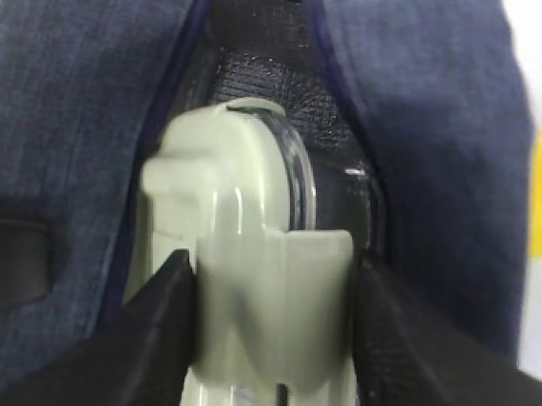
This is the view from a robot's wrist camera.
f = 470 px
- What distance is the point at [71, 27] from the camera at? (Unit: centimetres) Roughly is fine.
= 13
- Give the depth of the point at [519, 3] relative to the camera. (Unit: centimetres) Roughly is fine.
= 27
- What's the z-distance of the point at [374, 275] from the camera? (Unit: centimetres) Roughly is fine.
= 10
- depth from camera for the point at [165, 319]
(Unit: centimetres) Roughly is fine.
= 9
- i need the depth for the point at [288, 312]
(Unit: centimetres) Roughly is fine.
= 10
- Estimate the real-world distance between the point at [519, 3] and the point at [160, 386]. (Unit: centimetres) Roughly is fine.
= 29
